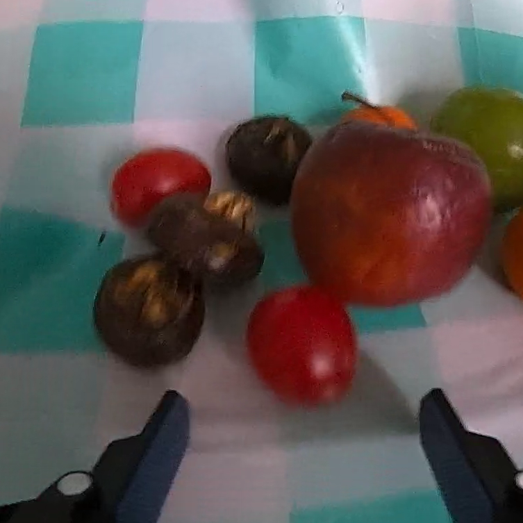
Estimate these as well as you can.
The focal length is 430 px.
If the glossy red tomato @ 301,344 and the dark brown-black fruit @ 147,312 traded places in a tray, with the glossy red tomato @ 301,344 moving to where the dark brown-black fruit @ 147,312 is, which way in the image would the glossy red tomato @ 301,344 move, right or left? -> left
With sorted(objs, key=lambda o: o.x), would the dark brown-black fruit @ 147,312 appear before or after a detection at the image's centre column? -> before
